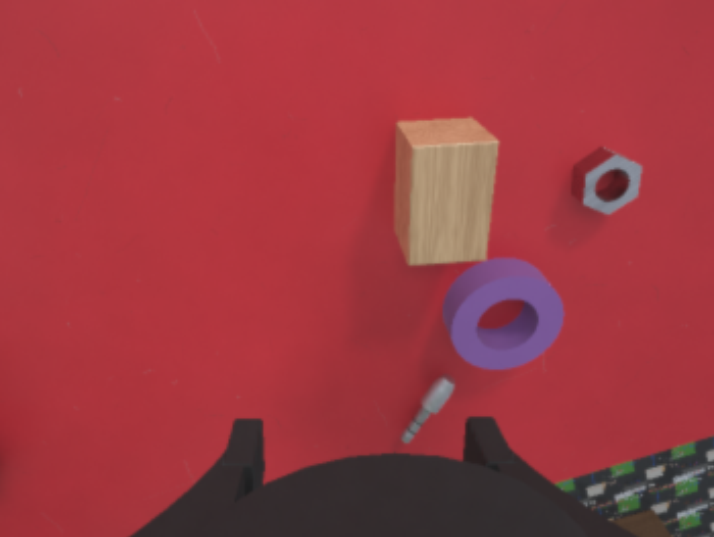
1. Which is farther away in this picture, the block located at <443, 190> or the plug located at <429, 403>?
the plug
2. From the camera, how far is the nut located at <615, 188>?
0.271 m
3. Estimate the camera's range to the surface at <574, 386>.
0.340 m
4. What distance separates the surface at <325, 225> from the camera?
0.270 m
